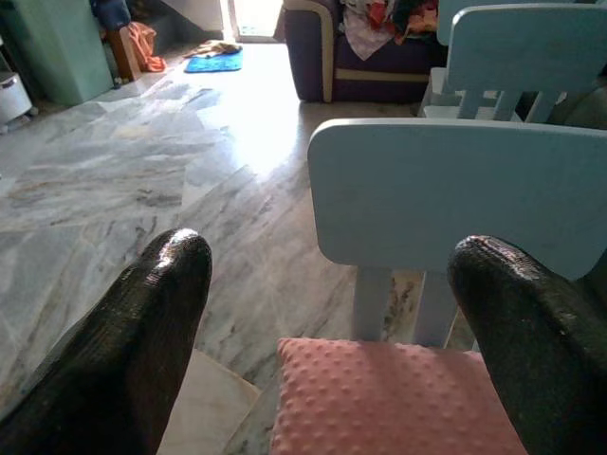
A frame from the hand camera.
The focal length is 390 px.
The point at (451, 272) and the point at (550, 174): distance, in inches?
15.5
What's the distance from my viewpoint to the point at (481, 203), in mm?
441
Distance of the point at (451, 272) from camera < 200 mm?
Yes
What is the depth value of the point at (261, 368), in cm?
89.3
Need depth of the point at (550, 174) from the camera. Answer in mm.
417
